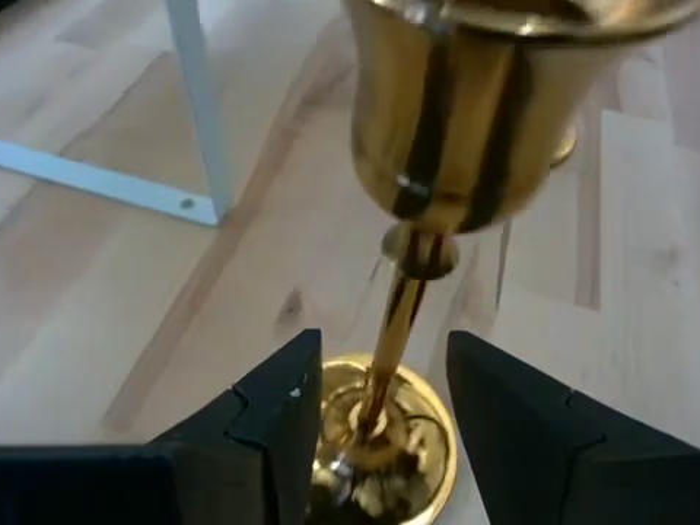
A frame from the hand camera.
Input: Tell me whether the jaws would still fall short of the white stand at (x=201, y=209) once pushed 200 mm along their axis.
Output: no
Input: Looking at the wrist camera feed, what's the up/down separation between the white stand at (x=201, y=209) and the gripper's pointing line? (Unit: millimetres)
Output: up by 3 mm
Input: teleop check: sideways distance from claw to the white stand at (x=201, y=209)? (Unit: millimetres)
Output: left by 79 mm
